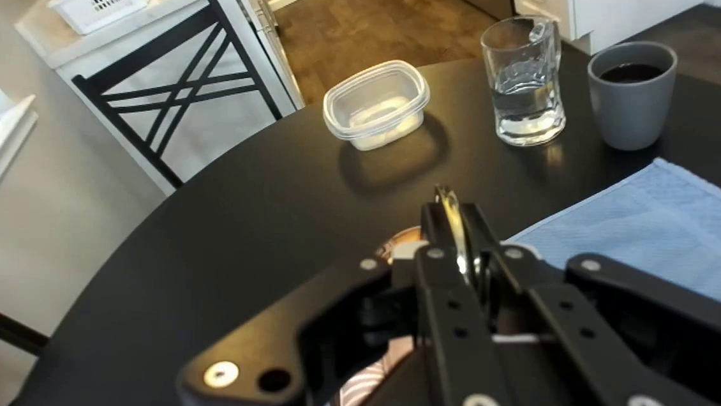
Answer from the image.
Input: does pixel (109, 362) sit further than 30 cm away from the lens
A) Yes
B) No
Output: A
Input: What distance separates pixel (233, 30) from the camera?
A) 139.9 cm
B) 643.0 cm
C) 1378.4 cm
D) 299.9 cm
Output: A
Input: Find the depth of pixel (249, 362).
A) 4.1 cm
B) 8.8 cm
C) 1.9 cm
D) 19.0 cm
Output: B
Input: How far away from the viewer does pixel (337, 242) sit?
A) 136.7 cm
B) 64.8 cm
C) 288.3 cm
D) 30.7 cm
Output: B
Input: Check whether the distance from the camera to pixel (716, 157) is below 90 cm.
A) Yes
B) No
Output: A
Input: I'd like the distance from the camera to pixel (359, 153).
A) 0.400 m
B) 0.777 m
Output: B
